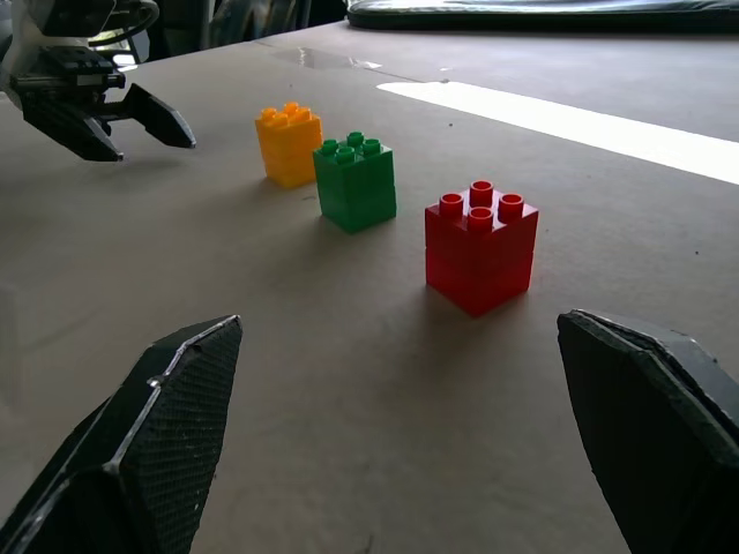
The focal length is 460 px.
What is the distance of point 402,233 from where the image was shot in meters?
0.238

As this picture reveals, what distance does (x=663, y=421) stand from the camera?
6.5 cm

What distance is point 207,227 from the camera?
0.866 ft

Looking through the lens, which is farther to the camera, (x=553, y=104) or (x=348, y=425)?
(x=553, y=104)

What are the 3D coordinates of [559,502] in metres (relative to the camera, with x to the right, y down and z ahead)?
(0.053, 0.060, 0.119)

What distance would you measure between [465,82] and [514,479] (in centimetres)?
40.5

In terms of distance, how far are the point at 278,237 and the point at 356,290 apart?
6.7 cm

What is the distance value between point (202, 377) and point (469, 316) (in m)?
0.126

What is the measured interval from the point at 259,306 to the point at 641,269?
0.164 m

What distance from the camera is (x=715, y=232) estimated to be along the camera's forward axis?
8.03 inches

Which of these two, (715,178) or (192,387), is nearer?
(192,387)

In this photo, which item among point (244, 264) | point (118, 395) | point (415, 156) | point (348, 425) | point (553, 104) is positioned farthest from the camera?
point (553, 104)

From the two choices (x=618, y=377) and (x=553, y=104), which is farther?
(x=553, y=104)

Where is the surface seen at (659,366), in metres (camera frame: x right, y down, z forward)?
(0.046, 0.014, 0.068)

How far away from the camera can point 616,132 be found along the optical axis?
0.305m

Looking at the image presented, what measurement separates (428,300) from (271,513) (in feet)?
0.336

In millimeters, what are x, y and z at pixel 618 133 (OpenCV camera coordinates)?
(175, -97, 305)

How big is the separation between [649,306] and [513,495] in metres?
0.098

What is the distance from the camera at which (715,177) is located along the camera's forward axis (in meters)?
0.244

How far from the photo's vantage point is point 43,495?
0.056 metres

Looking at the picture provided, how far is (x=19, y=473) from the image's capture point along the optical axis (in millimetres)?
146

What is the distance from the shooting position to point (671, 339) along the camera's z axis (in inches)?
2.89

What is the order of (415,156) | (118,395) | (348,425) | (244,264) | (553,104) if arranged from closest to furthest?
(118,395) < (348,425) < (244,264) < (415,156) < (553,104)
